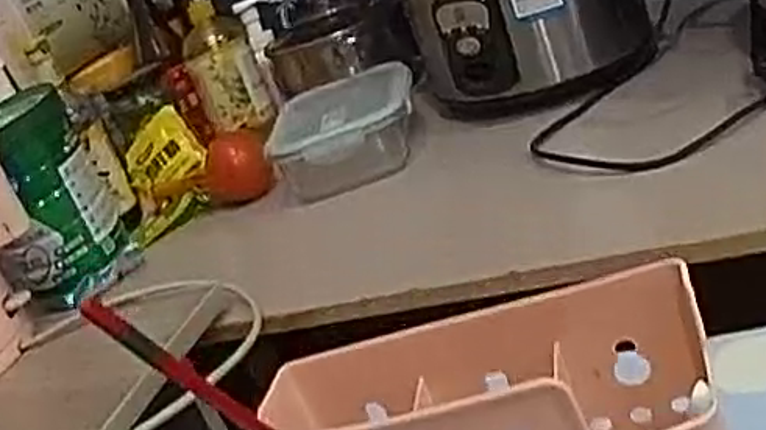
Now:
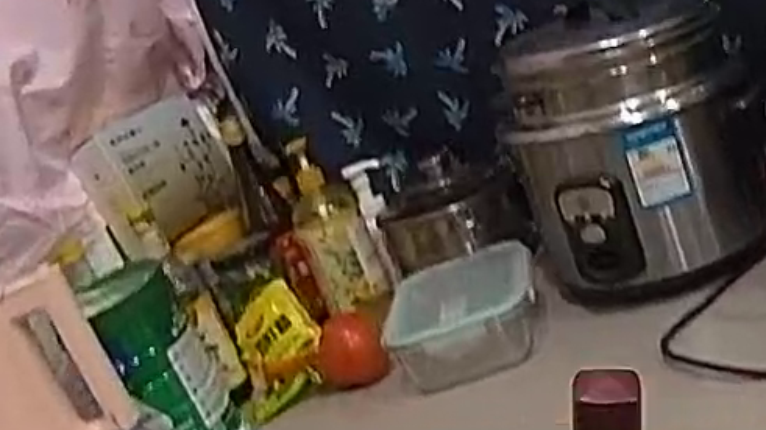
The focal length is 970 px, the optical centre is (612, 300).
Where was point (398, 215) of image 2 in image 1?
[285, 44]
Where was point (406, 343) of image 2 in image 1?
[287, 152]
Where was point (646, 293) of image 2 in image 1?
[520, 104]
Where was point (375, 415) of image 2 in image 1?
[257, 226]
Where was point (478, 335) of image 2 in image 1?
[356, 142]
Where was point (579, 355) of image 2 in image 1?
[455, 163]
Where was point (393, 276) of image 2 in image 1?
[279, 100]
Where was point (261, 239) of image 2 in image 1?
[152, 69]
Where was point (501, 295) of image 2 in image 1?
[379, 105]
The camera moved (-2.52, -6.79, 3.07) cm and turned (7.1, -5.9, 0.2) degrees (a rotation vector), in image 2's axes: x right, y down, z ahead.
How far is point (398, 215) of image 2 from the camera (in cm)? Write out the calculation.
In image 1: (285, 44)
Lens distortion: too large to triangulate
Depth by eye ≈ 112.8 cm
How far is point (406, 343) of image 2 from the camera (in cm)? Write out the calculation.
In image 1: (287, 152)
Lens distortion: too large to triangulate
Depth by eye ≈ 87.1 cm
